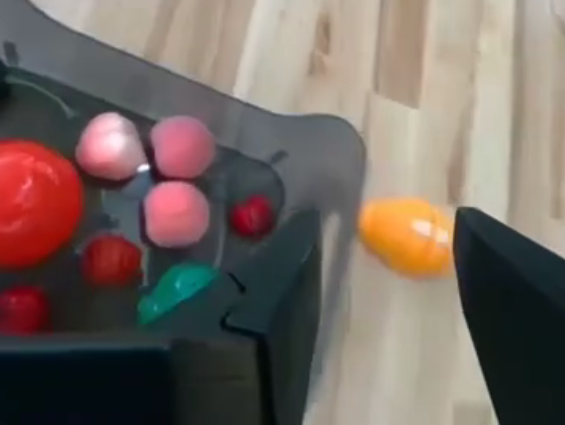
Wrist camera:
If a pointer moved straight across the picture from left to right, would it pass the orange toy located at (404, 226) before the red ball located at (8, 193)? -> no
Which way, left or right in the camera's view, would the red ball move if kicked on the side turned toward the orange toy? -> left
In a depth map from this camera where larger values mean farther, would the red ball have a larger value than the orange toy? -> no
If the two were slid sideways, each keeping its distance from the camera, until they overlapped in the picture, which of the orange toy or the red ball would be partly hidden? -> the orange toy
